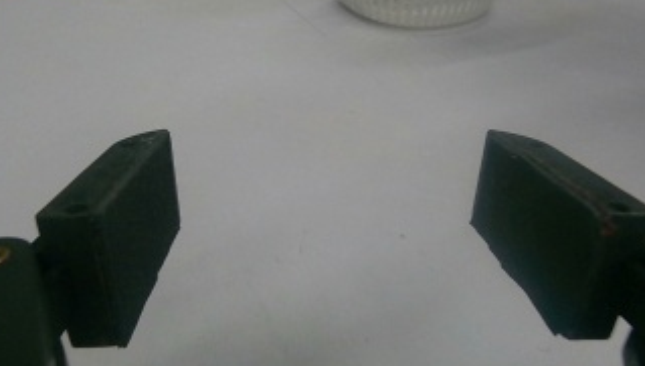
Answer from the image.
real distance pixel (x=563, y=346) to pixel (x=389, y=27) = 244 millimeters
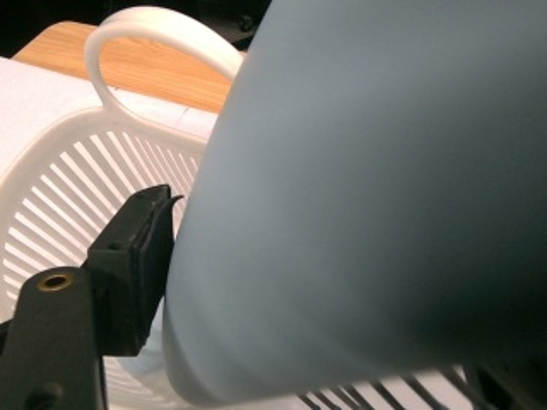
real distance pixel (x=130, y=169) to pixel (x=197, y=152) = 60 millimeters
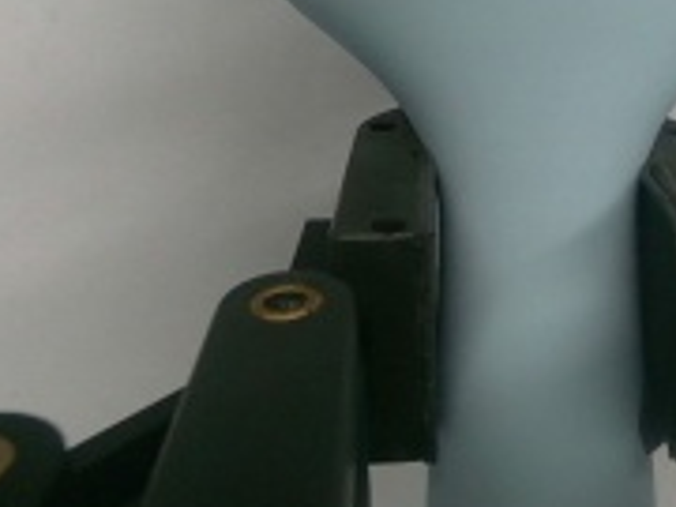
real distance pixel (x=234, y=336) to pixel (x=629, y=268) = 42 millimeters
